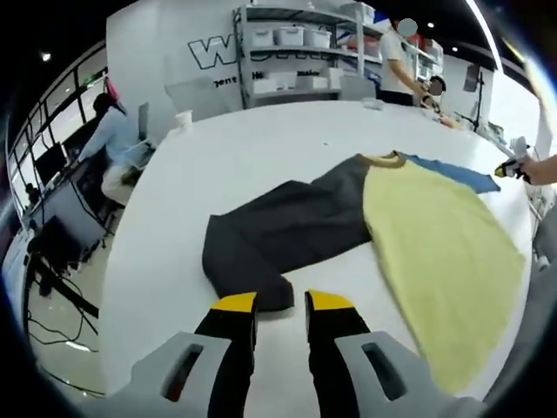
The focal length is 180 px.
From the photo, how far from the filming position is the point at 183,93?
2.459ft

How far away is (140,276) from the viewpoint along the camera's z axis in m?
0.179

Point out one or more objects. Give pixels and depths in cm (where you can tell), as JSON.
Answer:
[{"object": "white cup", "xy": [183, 119], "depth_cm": 60.1}, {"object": "dark grey sleeve", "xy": [278, 231], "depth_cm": 21.8}, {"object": "desk", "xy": [63, 212]}, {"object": "white table", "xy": [261, 148], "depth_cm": 42.2}]

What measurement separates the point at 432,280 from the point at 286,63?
110.31 inches

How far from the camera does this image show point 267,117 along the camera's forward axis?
0.664 meters

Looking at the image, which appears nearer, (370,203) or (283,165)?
(370,203)

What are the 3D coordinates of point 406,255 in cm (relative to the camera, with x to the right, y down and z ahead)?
(14.6, 5.5, 17.8)

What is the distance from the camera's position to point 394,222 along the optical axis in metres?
0.218

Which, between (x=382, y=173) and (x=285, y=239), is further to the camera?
(x=382, y=173)

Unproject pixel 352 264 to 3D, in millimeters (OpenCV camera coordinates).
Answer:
(77, 61, 188)

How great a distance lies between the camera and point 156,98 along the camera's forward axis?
1589mm

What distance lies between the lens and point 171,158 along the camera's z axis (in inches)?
17.53

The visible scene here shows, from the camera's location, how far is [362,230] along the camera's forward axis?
212 mm

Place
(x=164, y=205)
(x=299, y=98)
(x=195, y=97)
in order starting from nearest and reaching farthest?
(x=164, y=205) → (x=195, y=97) → (x=299, y=98)

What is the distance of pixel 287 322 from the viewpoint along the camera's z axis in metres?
0.146

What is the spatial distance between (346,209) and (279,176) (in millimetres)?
137

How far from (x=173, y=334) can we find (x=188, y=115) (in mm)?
741

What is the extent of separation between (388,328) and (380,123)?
711mm
